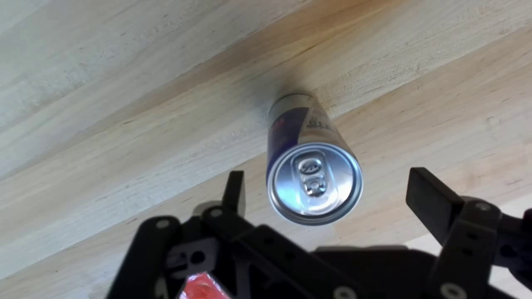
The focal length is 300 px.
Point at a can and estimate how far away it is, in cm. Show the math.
Pixel: (314, 182)
Edge pixels: (267, 159), (356, 159)
Span in the image = 356 − 267 = 89 px
Actual span ≈ 4.7 cm
Distance from the camera = focal length × actual span / span in the image = 300 × 4.7 / 89 = 15.8 cm
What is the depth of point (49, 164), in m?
0.304
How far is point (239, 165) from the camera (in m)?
0.304
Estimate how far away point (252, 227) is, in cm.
10.2
